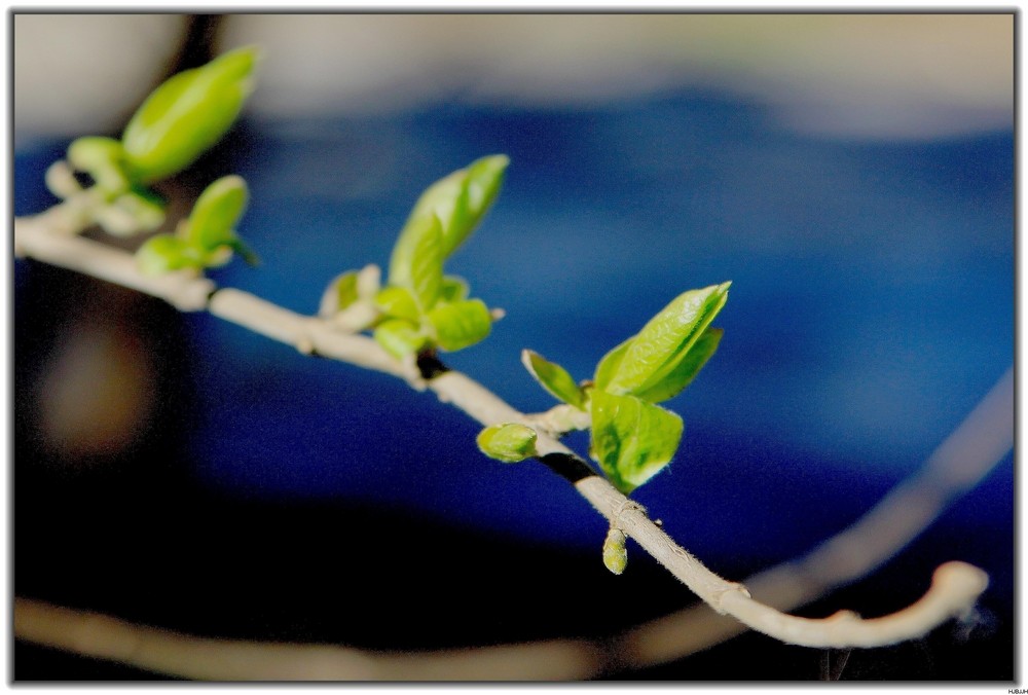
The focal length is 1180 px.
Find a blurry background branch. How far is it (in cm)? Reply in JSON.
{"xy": [561, 653], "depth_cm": 25.4}
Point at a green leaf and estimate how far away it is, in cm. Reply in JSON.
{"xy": [187, 115], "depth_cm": 14.3}
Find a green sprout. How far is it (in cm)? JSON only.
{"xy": [155, 144], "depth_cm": 14.5}
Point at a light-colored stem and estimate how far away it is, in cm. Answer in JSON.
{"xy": [489, 414], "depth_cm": 12.9}
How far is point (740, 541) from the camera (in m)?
0.289
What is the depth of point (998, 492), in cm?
29.6
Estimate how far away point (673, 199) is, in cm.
35.5
